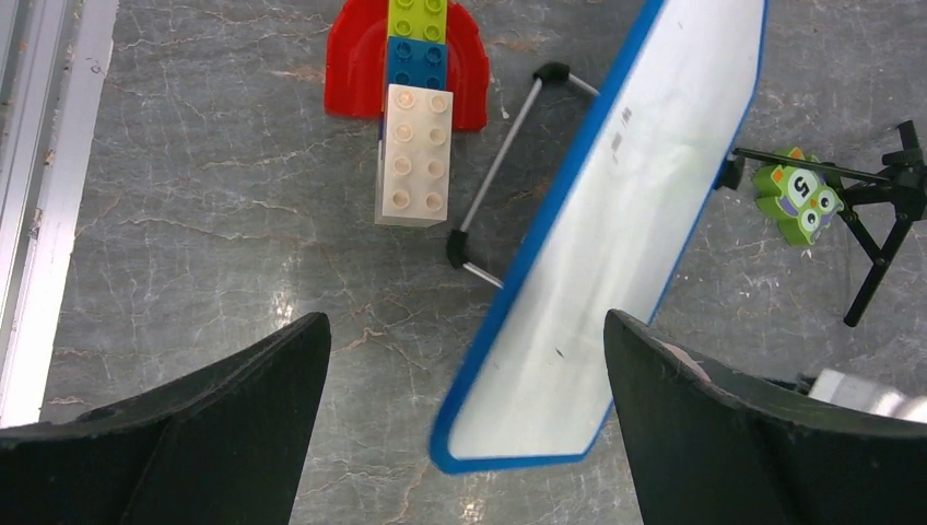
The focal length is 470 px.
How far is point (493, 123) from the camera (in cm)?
31.8
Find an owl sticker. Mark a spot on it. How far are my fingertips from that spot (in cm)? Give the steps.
Where the fingertips would meet: at (464, 323), depth ≈ 14.9 cm
Owl sticker: at (799, 201), depth ≈ 36.7 cm
Forward = object depth - fingertip depth = 36.7 - 14.9 = 21.8 cm
Right of the fingertips ≈ 25.9 cm
Down from the fingertips ≈ -6.7 cm
Total distance = sqrt(forward^2 + right^2 + down^2) = sqrt(21.8^2 + 25.9^2 + (-6.7)^2) = 34.5 cm
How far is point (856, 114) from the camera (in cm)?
40.4
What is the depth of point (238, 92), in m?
0.277
